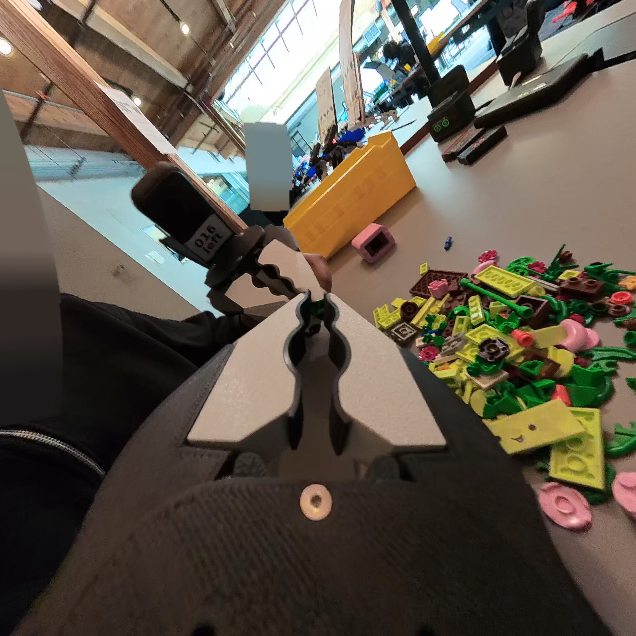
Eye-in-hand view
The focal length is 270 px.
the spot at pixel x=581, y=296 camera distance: 0.153 meters
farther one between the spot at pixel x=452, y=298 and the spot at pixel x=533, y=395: the spot at pixel x=452, y=298
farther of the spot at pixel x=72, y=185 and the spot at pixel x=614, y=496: the spot at pixel x=72, y=185
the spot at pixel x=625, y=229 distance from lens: 0.169 meters
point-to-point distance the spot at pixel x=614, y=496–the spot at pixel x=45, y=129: 5.484 meters
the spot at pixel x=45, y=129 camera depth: 3.415 meters
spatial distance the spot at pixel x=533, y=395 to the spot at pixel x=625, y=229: 0.131 meters
